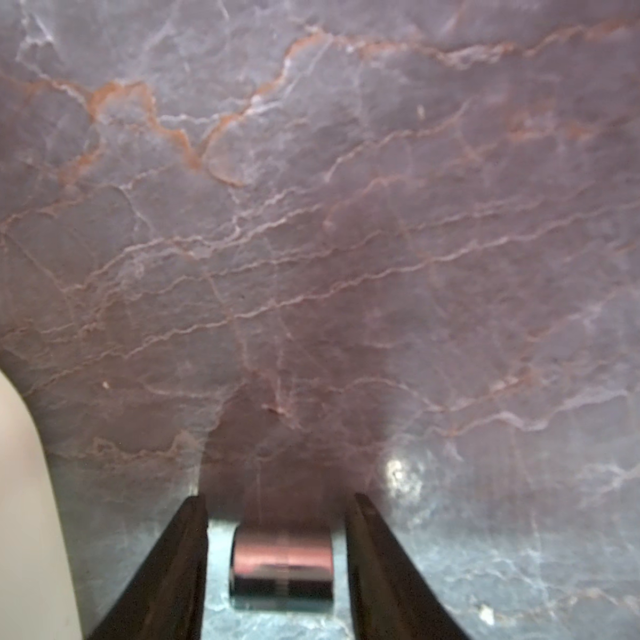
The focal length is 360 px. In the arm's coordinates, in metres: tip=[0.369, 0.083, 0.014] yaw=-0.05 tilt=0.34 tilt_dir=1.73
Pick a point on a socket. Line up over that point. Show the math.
Socket: at (282, 563)
Spot straight below the gripper: (273, 518)
Offset right in the picture ≈ 0.002 m
Offset up in the picture ≈ -0.004 m
Picture right, in the arm's axes = (cos(yaw), sin(yaw)) = (cos(-0.05), sin(-0.05)) = (0.999, -0.050)
Picture up, in the arm's axes = (-sin(yaw), cos(yaw)) = (0.050, 0.999)
Move = offset right * picture right + offset up * picture up = 0.002 * (0.999, -0.050) + (-0.004) * (0.050, 0.999) = (0.002, -0.004) m
Target = tip + move = (0.369, 0.083) + (0.002, -0.004) = (0.371, 0.079) m
Length of the move = sqrt(0.002^2 + (-0.004)^2) = 0.004 m
Already lined up (within 0.02 m)? 0.004 < 0.02, so yes
